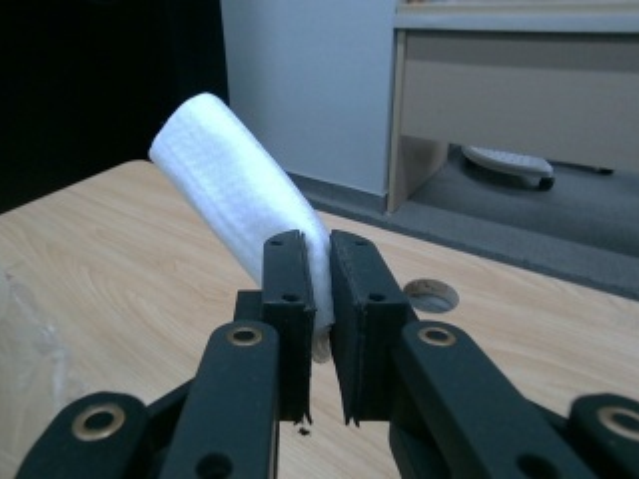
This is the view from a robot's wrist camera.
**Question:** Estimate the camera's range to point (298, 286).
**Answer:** 0.3 feet.

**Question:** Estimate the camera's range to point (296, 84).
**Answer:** 5.6 feet.

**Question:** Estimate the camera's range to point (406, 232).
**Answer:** 5.2 feet.

